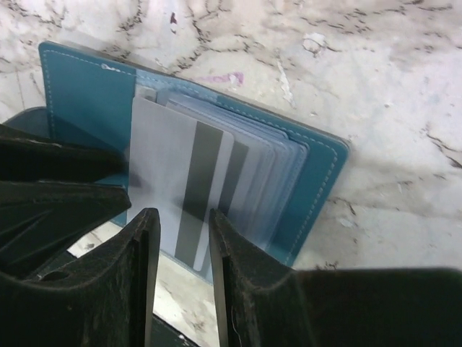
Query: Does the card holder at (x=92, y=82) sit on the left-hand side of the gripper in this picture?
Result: yes
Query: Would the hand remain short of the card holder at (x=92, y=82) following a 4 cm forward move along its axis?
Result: yes
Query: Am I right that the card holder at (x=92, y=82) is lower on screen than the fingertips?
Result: no
